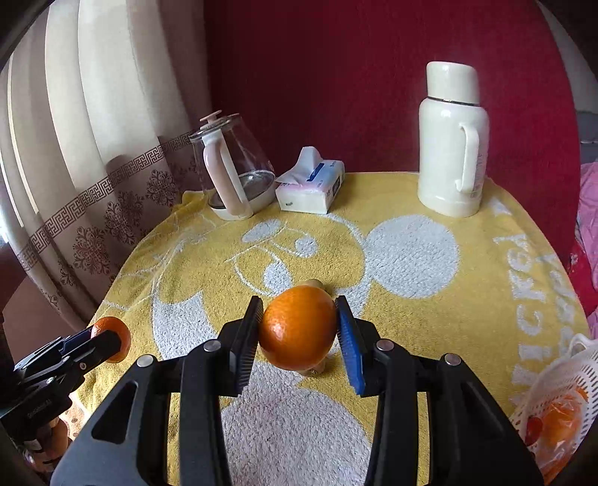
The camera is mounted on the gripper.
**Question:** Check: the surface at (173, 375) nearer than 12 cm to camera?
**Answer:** yes

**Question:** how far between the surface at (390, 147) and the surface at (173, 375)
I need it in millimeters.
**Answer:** 877

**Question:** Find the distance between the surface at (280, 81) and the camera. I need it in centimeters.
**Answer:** 76.0

